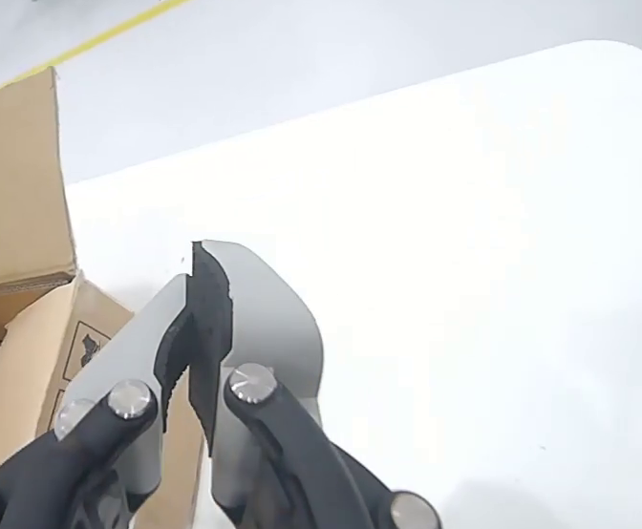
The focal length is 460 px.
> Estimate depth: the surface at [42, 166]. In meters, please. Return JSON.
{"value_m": 0.227}
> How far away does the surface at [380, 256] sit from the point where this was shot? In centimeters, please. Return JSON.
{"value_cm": 36.2}
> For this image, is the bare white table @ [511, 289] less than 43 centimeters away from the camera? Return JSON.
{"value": true}
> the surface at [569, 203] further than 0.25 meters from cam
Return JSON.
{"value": true}
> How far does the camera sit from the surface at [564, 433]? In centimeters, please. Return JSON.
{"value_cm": 27.4}
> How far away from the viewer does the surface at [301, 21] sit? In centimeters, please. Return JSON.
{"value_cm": 165.4}
